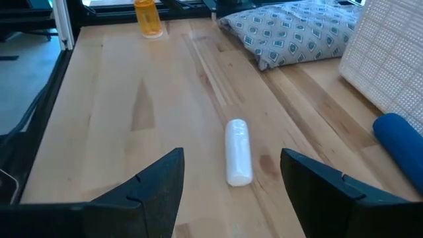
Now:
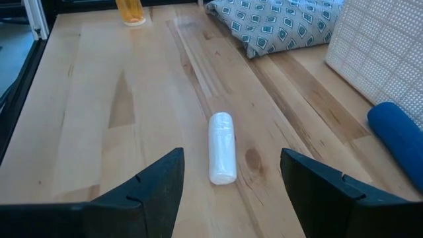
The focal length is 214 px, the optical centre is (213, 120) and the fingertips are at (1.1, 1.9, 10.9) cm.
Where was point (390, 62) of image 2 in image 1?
[404, 73]
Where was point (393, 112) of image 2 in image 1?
[397, 122]
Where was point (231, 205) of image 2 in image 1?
[247, 205]
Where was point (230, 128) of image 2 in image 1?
[246, 134]
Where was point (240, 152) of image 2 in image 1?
[254, 157]
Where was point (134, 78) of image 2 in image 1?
[153, 86]
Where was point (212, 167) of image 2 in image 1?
[229, 170]
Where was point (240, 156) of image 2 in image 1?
[255, 161]
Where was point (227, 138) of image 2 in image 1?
[243, 143]
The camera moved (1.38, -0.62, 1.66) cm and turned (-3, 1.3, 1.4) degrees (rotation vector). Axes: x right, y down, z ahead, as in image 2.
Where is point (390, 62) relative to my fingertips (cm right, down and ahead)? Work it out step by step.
Same point in image 1: (404, 73)
Lens distortion: small
Without the rotation = (404, 73) rotated by (3, -1.3, -1.4) degrees = (397, 58)
Parallax in x = 397 - 390 = 7 px, too small to triangulate
Depth ≈ 25.8 cm
Right of the camera ≈ 21.7 cm
Down from the camera ≈ -7.1 cm
From the fingertips = (right, down, depth) - fingertips = (21.7, -7.1, 25.8) - (1.1, 1.9, 10.9) = (20.6, -9.0, 14.9) cm
If I closed now, would that point be between the fingertips? no
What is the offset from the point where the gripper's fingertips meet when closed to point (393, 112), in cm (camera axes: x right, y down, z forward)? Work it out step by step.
Same point in image 1: (397, 122)
Lens distortion: small
Without the rotation = (397, 122) rotated by (3, -1.3, -1.4) degrees = (389, 106)
Parallax in y = 106 - 112 = -6 px, too small to triangulate
Depth ≈ 24.4 cm
Right of the camera ≈ 20.8 cm
Down from the camera ≈ -1.0 cm
From the fingertips = (right, down, depth) - fingertips = (20.8, -1.0, 24.4) - (1.1, 1.9, 10.9) = (19.7, -2.9, 13.5) cm
If I closed now, would that point be between the fingertips? no
